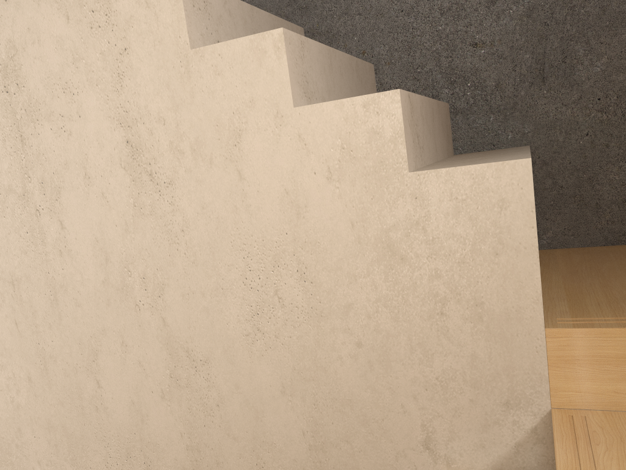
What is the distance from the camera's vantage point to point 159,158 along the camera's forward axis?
142cm

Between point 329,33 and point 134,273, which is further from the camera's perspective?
point 329,33

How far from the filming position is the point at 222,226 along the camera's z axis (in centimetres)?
139

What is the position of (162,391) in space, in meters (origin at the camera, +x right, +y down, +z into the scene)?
(-0.43, 0.45, 1.56)

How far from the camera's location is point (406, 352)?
127 centimetres

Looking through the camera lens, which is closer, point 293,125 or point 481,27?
point 293,125

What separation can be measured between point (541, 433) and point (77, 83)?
1446 mm

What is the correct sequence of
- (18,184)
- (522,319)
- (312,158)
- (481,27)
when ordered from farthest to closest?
(481,27) > (18,184) > (312,158) > (522,319)

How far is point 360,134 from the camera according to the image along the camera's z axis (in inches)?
47.8

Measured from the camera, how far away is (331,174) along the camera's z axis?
4.12ft

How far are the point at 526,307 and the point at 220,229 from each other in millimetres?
748

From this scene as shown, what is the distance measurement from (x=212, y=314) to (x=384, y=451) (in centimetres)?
56

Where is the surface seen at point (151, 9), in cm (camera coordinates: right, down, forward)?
(-40, -56, 135)

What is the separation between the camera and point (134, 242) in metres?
1.50

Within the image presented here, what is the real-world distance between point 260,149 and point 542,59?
3.45 ft

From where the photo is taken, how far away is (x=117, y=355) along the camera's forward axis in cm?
160

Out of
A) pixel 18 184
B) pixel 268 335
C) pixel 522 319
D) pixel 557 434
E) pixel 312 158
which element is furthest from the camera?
pixel 18 184

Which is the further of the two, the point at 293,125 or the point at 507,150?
the point at 507,150

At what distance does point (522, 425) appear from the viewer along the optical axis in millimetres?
1200

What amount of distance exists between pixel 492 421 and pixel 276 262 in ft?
2.04

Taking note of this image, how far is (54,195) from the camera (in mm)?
1573

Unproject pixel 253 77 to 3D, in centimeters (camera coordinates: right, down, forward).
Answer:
(-14, -37, 128)

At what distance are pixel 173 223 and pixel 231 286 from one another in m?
0.23
